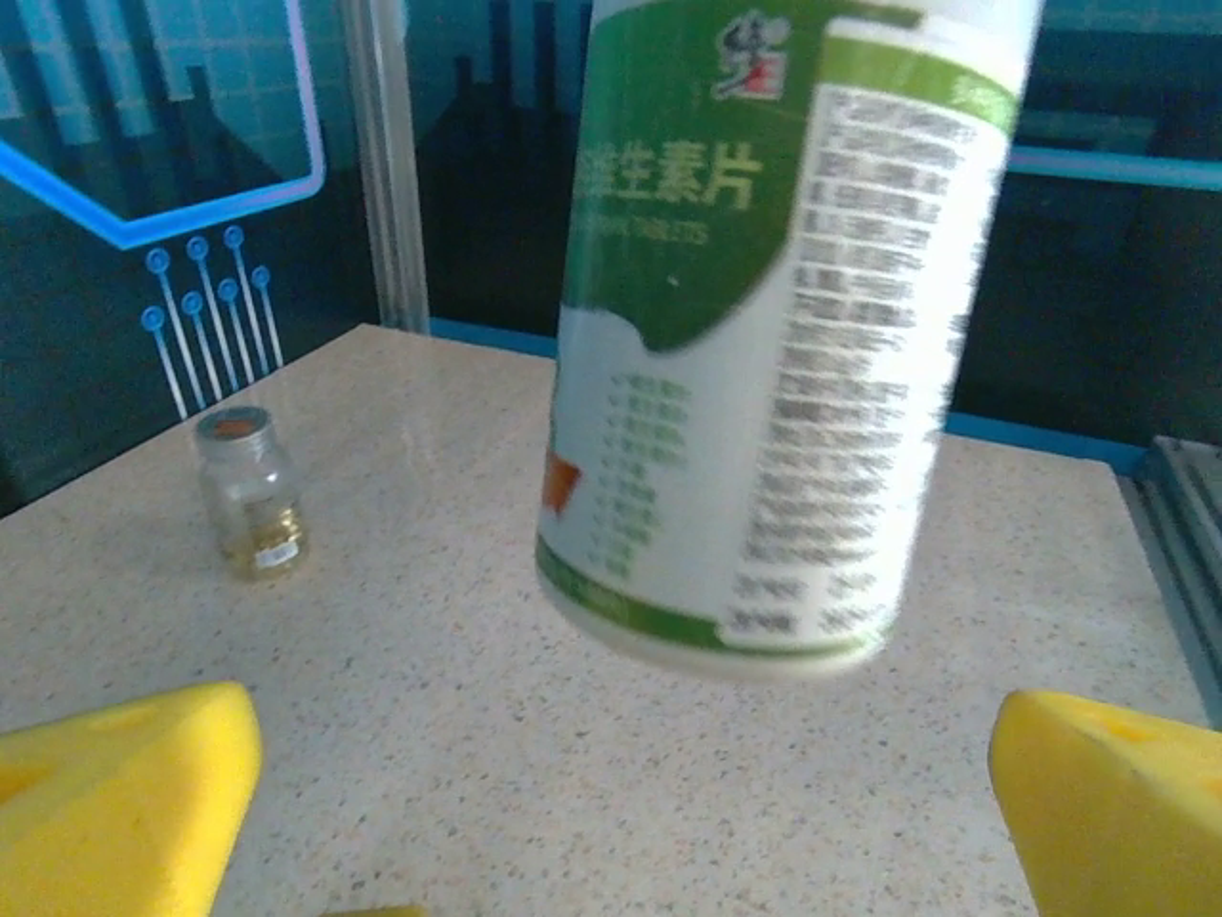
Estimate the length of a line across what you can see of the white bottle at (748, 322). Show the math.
Real span ≈ 4.6 cm
Endpoints: (561, 303), (962, 345)
Apparent span = √((962 - 561)² + (345 - 303)²) = 403 px
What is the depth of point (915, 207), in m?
0.073
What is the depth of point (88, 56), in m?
0.475
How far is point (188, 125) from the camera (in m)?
0.550
